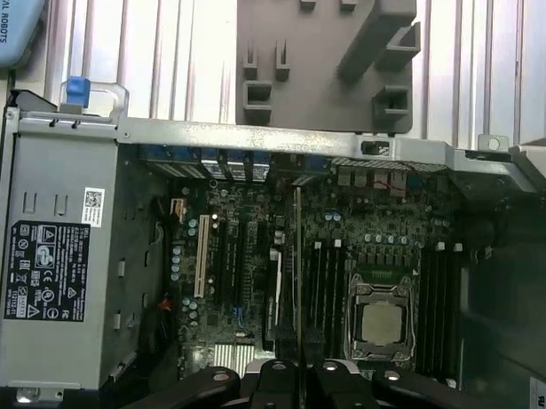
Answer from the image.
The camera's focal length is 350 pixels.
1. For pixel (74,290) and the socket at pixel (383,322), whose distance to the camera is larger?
the socket at pixel (383,322)
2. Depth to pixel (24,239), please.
~22.7 centimetres
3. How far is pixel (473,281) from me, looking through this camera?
~37.8 centimetres
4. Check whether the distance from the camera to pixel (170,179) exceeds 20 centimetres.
yes
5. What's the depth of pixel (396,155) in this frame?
~24.1 centimetres
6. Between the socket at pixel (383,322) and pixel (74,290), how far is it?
~30.0 centimetres
